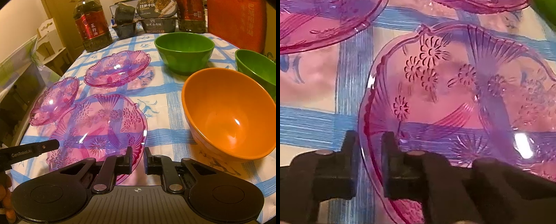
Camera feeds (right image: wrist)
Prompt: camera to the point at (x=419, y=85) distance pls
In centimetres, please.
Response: 22.4 cm

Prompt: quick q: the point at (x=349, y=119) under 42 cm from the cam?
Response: yes

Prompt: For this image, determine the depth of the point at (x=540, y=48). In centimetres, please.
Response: 33.4 cm

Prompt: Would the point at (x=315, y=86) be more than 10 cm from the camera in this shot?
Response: yes

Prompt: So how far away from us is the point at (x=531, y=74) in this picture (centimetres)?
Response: 24.5 cm

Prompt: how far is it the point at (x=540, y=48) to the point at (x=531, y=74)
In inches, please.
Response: 4.2 in

